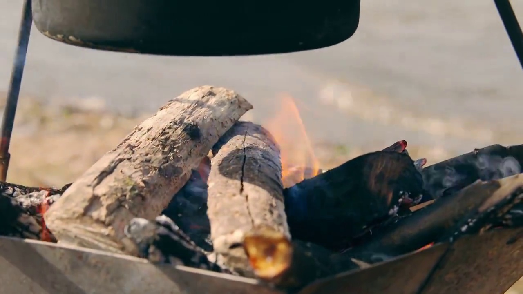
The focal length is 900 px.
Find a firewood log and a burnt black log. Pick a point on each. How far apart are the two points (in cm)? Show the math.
Firewood log: pixel (143, 169), depth: about 80.0 cm
Burnt black log: pixel (351, 197), depth: about 77.3 cm
Gap in the image plane: about 18.4 cm
Depth gap = 80.0 - 77.3 = 2.7 cm
Distance = sqrt(gap in the image plane^2 + depth gap^2) = sqrt(18.4^2 + 2.7^2) = 18.6 cm
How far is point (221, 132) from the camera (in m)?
0.952
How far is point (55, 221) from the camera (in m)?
0.734
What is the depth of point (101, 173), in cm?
77.4
